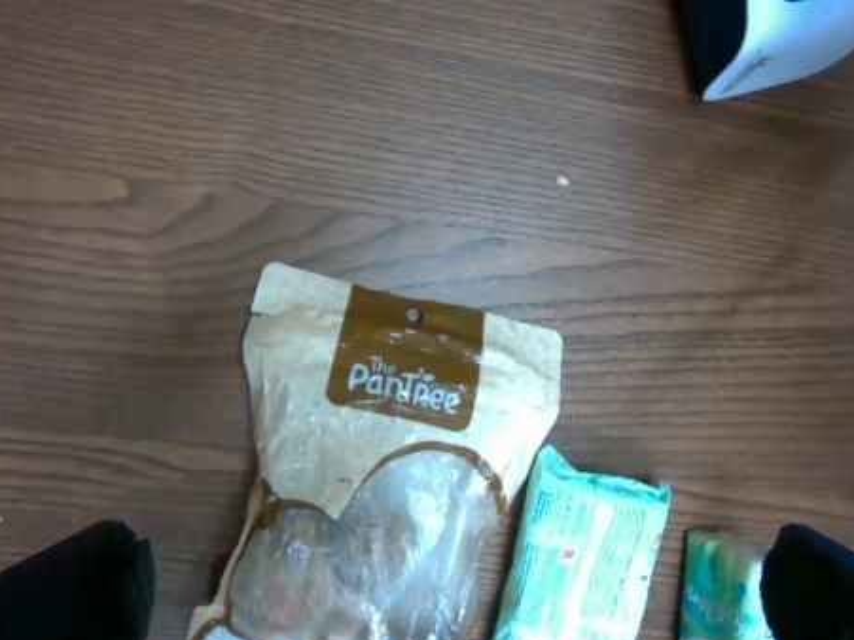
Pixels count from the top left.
Ignoring sideways offset, the PanTree snack pouch at <408, 387> is ahead of the fingertips along the gripper's axis by 18 centimeters.
Ignoring sideways offset, the teal packet at <593, 523> is ahead of the fingertips along the gripper's axis by 16 centimeters.
The arm's lateral step to align the jaws with the teal packet at <593, 523> is 8 centimeters right.
